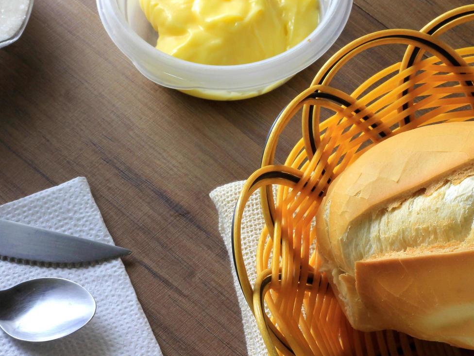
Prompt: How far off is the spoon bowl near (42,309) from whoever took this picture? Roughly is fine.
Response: Depth: 17 in.

